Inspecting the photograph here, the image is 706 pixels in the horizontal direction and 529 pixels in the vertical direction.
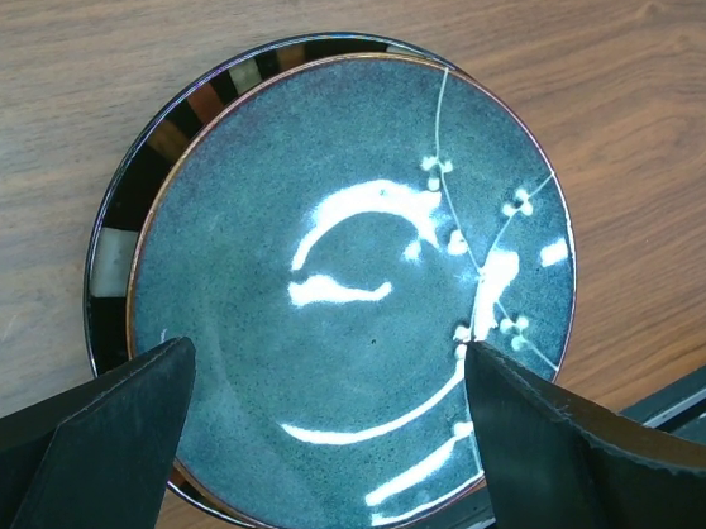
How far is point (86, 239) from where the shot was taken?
0.643 ft

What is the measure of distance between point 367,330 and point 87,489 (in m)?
0.15

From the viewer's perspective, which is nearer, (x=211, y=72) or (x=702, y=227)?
(x=211, y=72)

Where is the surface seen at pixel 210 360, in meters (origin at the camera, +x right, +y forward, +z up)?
(-0.057, 0.197, -0.038)

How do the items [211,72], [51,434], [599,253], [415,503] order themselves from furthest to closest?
[599,253]
[415,503]
[211,72]
[51,434]

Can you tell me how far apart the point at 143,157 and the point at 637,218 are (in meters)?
0.29

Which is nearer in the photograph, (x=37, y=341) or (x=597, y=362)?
(x=37, y=341)

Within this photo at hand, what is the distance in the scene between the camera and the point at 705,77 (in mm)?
324

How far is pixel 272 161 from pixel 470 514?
0.24 meters

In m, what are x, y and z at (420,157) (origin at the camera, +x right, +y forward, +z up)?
(0.031, 0.225, 0.049)

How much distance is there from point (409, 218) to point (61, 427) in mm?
174

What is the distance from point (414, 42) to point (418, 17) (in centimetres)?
1.2

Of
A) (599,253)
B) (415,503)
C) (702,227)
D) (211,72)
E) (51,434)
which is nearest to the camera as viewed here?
(51,434)

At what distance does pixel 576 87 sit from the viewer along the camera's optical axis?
282 millimetres

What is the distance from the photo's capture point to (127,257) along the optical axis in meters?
0.18

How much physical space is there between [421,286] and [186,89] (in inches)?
5.27

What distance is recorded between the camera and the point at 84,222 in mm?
195

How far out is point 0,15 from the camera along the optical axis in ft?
0.58

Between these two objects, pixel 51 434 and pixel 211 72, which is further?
pixel 211 72

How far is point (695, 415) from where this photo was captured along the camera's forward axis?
1.217ft

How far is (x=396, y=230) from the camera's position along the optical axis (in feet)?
0.75

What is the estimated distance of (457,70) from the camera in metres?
0.21

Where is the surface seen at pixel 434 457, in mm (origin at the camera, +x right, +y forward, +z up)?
(41, 243, -96)
